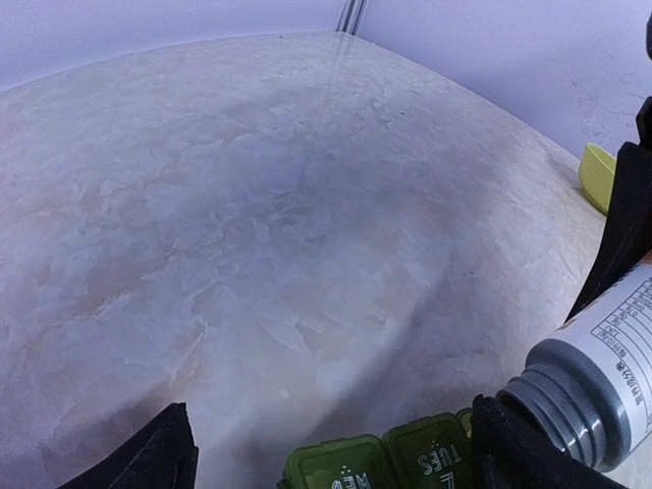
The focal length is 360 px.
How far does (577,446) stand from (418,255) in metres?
0.137

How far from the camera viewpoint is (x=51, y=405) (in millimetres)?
90

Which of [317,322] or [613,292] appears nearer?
[613,292]

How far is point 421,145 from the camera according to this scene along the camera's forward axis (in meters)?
0.301

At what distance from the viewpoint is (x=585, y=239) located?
0.275m

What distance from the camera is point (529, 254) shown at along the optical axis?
0.749 feet

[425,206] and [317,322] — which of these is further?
[425,206]

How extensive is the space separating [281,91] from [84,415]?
297 millimetres

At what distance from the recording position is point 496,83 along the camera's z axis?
0.560m

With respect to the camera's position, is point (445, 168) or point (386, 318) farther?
point (445, 168)

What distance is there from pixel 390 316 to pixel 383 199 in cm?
8.9

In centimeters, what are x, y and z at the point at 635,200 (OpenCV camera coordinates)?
(11.0, -1.6, 9.5)

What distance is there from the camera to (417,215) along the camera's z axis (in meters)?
0.222

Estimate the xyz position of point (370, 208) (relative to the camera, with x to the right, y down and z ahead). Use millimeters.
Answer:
(26, -22, 214)

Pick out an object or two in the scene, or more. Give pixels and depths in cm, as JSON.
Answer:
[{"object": "green containers", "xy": [428, 453], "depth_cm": 9.3}]

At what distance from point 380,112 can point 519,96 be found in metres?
0.390

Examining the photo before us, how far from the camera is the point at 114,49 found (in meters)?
0.325

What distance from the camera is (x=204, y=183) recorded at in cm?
19.1
